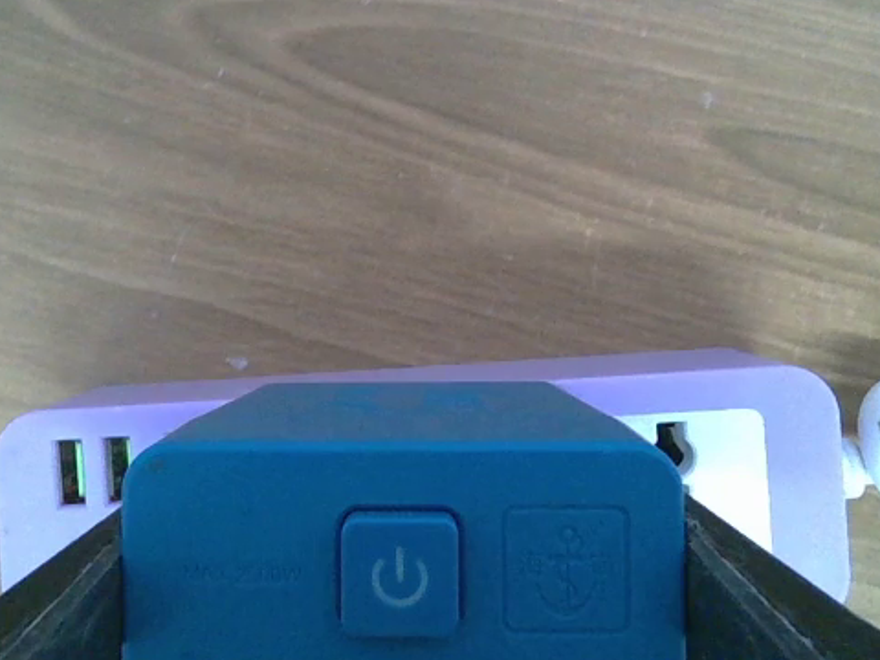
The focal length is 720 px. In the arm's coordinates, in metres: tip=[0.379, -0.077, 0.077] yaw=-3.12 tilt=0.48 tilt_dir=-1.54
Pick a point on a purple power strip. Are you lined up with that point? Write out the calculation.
Purple power strip: pixel (681, 382)
Going straight down, the gripper lands at: (404, 542)
Gap right in the picture: about 0.050 m
Gap up in the picture: about 0.018 m
Picture right, in the arm's axes = (cos(yaw), sin(yaw)) = (cos(-3.12), sin(-3.12)) = (-1.000, -0.022)
Picture up, in the arm's axes = (-sin(yaw), cos(yaw)) = (0.022, -1.000)
Move = gap right * picture right + gap up * picture up = 0.050 * (-1.000, -0.022) + 0.018 * (0.022, -1.000) = (-0.050, -0.019) m
Goal = tip + move = (0.379, -0.077) + (-0.050, -0.019) = (0.329, -0.096) m
Length of the move = sqrt((-0.050)^2 + (-0.019)^2) = 0.053 m
Lined up (within 0.02 m)? 0.053 >= 0.02, so no
